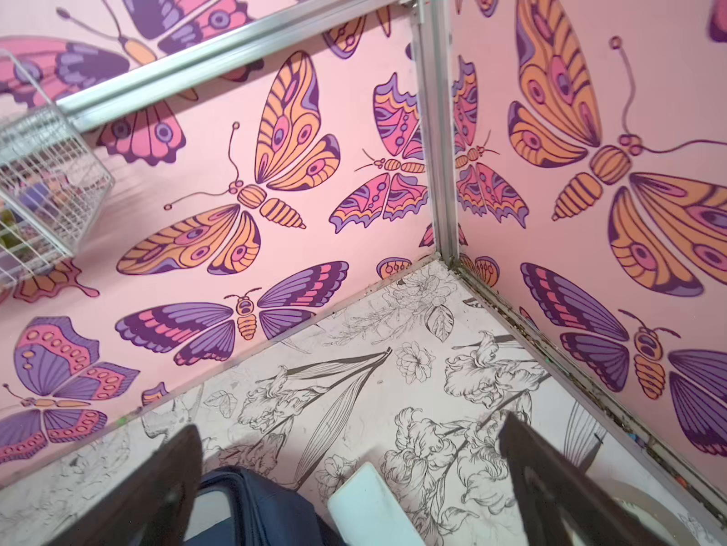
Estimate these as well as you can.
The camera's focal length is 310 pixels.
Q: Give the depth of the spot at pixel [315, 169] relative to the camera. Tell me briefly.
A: Approximately 458 millimetres.
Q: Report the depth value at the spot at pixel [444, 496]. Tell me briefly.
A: Somewhere near 342 millimetres.
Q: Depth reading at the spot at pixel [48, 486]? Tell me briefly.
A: Estimated at 460 millimetres.
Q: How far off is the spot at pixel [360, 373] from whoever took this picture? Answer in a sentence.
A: I'd say 466 millimetres.
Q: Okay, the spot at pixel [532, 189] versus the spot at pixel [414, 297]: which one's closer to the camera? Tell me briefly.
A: The spot at pixel [532, 189], I think.
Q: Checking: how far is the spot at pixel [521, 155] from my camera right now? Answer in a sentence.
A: The spot at pixel [521, 155] sits about 368 millimetres away.
